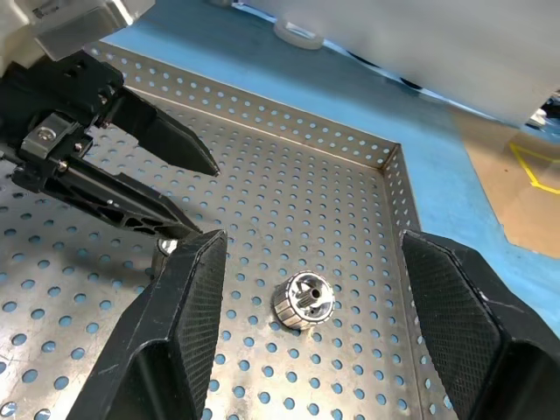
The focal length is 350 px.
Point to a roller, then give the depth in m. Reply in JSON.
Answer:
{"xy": [302, 302], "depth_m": 0.223}

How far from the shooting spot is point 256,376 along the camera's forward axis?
20.0cm

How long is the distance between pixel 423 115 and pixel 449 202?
0.762ft

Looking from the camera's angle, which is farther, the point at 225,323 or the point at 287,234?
the point at 287,234

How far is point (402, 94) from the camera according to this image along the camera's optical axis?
61.4 centimetres

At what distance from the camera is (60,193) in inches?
6.53

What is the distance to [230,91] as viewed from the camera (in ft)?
1.18

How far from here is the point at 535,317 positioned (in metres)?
0.06

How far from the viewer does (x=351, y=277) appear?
0.28 metres

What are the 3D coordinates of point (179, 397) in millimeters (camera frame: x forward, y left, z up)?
(66, 19, -36)

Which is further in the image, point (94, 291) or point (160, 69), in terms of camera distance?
point (160, 69)

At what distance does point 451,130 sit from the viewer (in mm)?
573

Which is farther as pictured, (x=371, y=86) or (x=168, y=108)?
(x=371, y=86)

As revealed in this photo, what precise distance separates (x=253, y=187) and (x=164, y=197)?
13.2cm

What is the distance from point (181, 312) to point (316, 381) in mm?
173

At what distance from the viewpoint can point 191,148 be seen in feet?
0.75

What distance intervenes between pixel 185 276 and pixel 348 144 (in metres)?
0.34

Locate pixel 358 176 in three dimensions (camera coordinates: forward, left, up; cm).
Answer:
(38.3, -8.9, 3.9)
